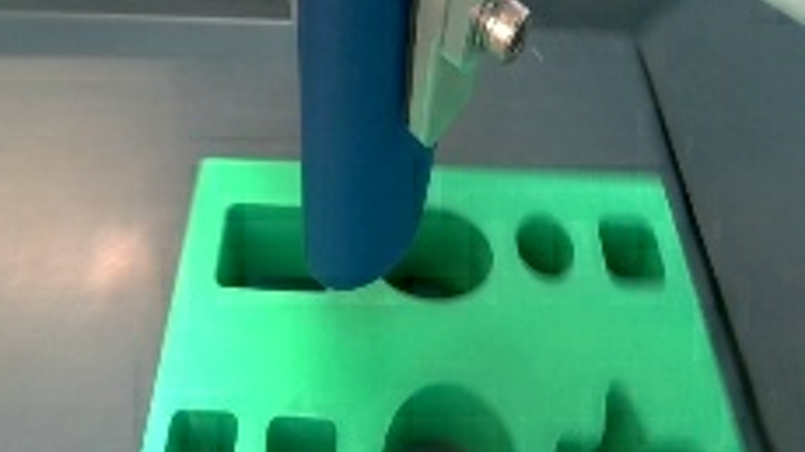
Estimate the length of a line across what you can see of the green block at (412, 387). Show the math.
Actual span ≈ 22.8 cm
Edges: (155, 387), (719, 387)
Span in the image = 719 - 155 = 564 px
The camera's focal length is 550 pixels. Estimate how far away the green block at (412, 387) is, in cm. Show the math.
Depth = focal length · actual span / span in the image = 550 · 22.8 / 564 = 22.2 cm
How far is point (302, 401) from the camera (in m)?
0.217
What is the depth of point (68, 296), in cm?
29.5
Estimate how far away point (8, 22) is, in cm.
40.5
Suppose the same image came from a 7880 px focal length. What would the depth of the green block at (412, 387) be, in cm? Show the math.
Depth = focal length · actual span / span in the image = 7880 · 22.8 / 564 = 318.6 cm
